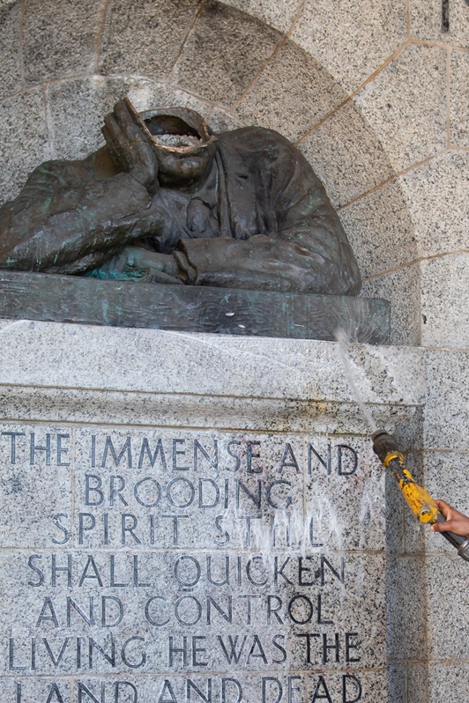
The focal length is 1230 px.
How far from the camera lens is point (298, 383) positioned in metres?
4.50

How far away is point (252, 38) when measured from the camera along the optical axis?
551 cm

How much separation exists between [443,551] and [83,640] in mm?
1649

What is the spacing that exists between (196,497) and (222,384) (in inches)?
16.4

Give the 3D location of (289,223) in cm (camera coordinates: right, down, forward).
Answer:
(23, -52, 509)

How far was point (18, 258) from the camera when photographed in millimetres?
4517

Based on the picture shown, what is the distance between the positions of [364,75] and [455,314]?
1112 mm

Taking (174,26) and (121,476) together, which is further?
(174,26)

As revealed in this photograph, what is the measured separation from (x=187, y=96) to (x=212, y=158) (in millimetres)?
692

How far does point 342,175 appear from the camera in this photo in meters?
5.69

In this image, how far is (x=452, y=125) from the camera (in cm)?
547

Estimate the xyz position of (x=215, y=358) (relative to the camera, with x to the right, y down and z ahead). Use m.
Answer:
(-0.07, 0.03, 4.40)

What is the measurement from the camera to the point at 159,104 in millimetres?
5722

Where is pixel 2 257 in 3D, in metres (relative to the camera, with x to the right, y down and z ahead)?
(-0.85, -0.34, 4.53)

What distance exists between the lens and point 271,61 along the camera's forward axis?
5573mm

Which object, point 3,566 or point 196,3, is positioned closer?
point 3,566

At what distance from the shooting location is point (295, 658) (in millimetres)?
4401

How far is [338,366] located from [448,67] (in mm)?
1703

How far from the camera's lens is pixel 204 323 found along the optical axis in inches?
179

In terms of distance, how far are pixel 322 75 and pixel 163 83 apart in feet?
2.47
